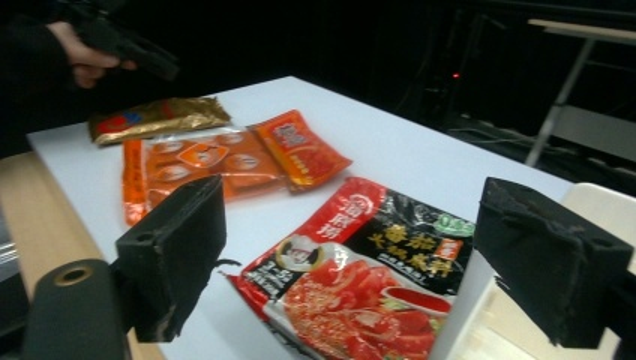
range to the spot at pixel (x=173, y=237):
67 millimetres
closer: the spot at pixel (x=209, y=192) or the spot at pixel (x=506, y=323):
The spot at pixel (x=209, y=192)
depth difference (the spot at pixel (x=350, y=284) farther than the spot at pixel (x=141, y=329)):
186 millimetres
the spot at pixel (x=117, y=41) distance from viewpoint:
404 millimetres
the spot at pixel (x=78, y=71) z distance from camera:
421 millimetres
